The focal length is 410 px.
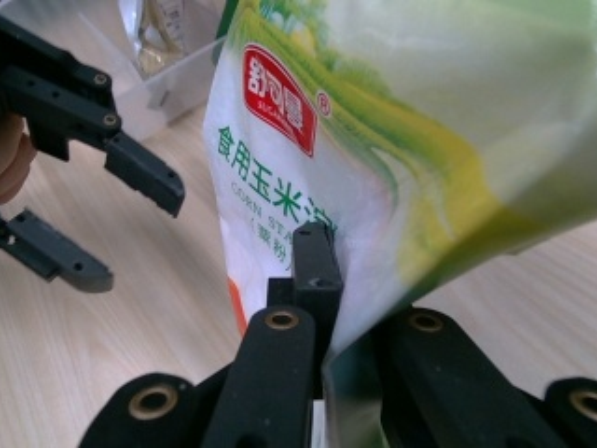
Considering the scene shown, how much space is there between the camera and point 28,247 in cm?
14.4

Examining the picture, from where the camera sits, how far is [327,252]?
0.09 metres

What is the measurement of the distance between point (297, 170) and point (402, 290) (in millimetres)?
59

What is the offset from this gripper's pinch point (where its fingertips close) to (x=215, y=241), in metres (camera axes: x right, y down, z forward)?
(-0.063, 0.006, 0.163)

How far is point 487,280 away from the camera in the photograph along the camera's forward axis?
0.23m

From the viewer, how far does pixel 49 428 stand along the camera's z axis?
0.714ft

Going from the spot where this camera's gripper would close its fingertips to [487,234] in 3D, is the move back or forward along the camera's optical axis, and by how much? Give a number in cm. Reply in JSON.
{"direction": "back", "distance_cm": 5.1}

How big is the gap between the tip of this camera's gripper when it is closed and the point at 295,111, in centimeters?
3.8

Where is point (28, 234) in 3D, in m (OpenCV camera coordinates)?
(-0.097, 0.004, 0.143)

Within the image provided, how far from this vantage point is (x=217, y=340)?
0.23m

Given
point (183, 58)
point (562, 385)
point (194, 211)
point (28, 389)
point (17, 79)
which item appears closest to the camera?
point (562, 385)

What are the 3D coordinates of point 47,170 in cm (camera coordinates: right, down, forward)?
(-21.8, -4.6, 34.5)

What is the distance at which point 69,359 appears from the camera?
240mm

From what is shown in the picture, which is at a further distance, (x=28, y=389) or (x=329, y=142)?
(x=28, y=389)

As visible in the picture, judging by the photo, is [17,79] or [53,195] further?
[53,195]

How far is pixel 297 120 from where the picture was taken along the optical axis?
0.367 ft

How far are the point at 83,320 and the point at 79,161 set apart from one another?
0.516ft

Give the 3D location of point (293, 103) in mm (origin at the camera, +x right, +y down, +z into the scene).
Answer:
(-1, -33, 111)

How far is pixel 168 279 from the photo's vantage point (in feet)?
0.86

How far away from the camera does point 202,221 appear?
287mm

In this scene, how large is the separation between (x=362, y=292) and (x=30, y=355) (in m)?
0.25

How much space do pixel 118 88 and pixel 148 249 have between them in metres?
0.21

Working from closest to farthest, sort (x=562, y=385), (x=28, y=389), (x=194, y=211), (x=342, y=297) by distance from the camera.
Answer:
(x=562, y=385) < (x=342, y=297) < (x=28, y=389) < (x=194, y=211)

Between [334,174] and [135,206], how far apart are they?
0.811ft

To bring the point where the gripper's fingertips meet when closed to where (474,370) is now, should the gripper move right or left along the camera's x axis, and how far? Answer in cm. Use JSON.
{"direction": "right", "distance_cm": 1.9}

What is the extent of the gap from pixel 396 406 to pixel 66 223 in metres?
0.31
